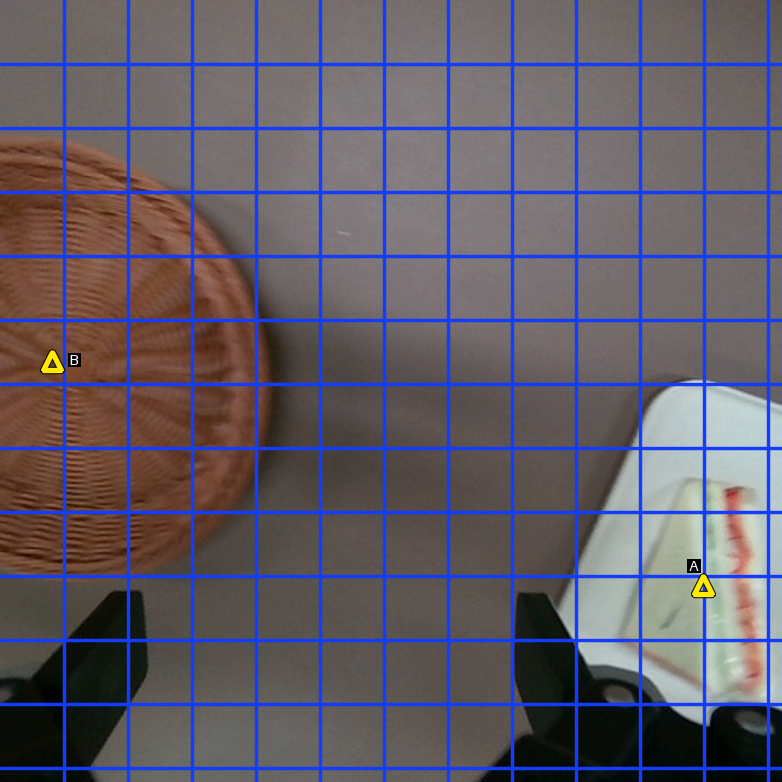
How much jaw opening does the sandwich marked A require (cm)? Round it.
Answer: approximately 9 centimetres
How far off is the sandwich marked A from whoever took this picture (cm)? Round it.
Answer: approximately 41 centimetres
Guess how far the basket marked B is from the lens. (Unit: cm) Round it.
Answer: approximately 45 centimetres
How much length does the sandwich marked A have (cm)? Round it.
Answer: approximately 14 centimetres
